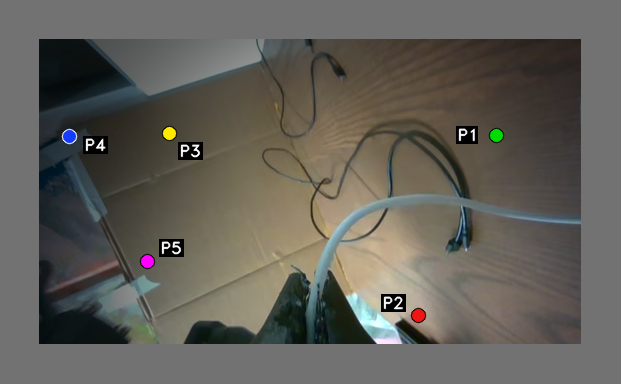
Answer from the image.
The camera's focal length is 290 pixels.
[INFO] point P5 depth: 83.1 cm
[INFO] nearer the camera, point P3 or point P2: point P2
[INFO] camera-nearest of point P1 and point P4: point P1
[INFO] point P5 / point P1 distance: 89.8 cm
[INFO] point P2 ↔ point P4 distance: 97.6 cm
